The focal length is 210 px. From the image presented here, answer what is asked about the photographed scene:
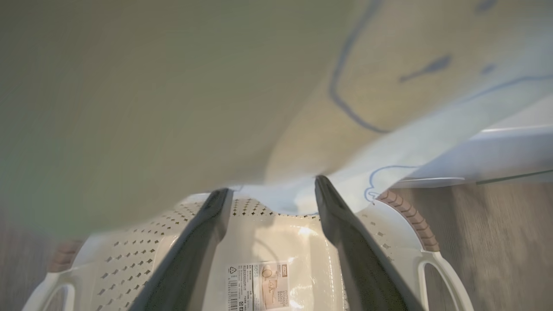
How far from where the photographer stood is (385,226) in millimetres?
188

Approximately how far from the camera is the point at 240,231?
0.286 m

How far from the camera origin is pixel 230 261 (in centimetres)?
27.4

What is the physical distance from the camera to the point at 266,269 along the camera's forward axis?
0.923 feet

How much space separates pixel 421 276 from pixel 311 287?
6.32 inches

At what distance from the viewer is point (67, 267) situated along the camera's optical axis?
15.8cm

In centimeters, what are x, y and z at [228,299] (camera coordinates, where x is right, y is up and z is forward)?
(-5.9, -18.6, 25.8)

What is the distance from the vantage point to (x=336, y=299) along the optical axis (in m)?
0.262

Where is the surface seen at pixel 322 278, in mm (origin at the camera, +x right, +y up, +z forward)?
(62, -171, 279)

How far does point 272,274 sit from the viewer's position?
11.07 inches

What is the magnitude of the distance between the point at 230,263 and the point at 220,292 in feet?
0.112

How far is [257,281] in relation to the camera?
273 millimetres
